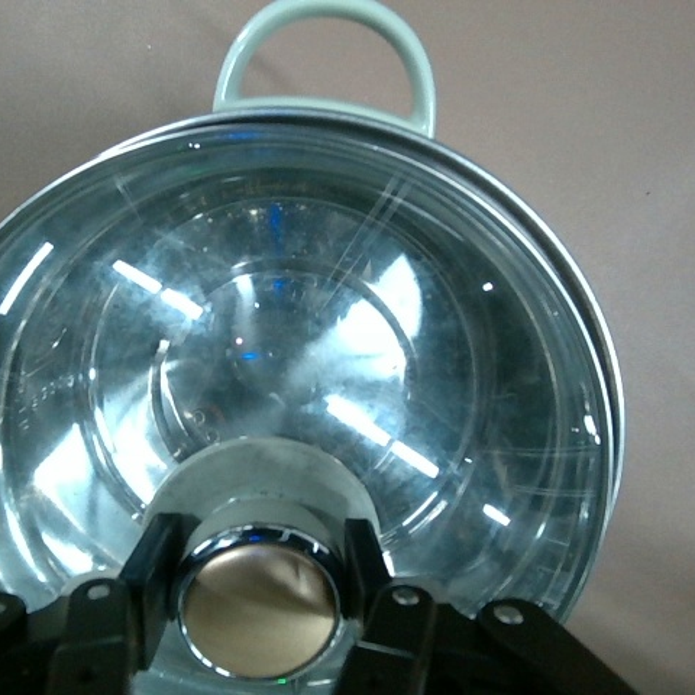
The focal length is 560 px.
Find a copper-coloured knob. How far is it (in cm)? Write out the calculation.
Pixel: (261, 610)
Edge pixels: (189, 644), (326, 580)
Size in the image = sqrt((326 - 189)**2 + (644 - 580)**2) = 151 px
Physical size ~ 3.6 cm
Depth = focal length * physical size / size in the image = 560 * 3.6 / 151 = 13.4 cm
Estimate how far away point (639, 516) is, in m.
0.35
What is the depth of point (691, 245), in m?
0.31
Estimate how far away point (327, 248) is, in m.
0.20
